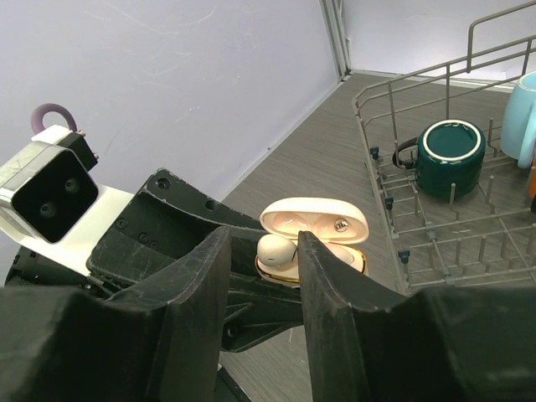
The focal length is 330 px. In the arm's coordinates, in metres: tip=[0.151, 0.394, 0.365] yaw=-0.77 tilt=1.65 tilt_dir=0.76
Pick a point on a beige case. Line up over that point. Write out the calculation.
Beige case: at (337, 222)
Going straight down, the gripper lands at: (272, 253)
Error right in the image ≈ 0.034 m
Error up in the image ≈ 0.007 m
Image right, in the arm's axes = (cos(yaw), sin(yaw)) = (cos(-0.77), sin(-0.77)) = (0.718, -0.696)
Image up, in the arm's axes = (-sin(yaw), cos(yaw)) = (0.696, 0.718)
Move = error right × image right + error up × image up = 0.034 × (0.718, -0.696) + 0.007 × (0.696, 0.718) = (0.029, -0.019) m
New position = tip + move = (0.151, 0.394) + (0.029, -0.019) = (0.180, 0.375) m
Length of the move = √(0.029² + (-0.019)²) = 0.035 m
Lined up before the move (within 0.02 m)? 0.035 ≥ 0.02, so no
